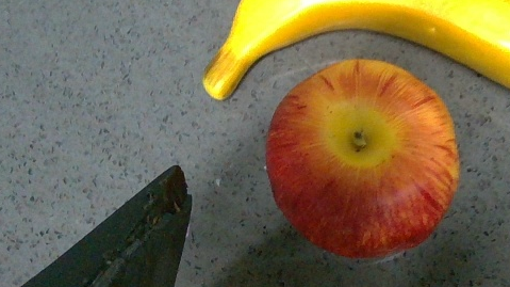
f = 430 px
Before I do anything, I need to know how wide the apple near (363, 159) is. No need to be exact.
About 0.06 metres.
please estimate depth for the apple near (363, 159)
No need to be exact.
Somewhere near 0.13 metres.
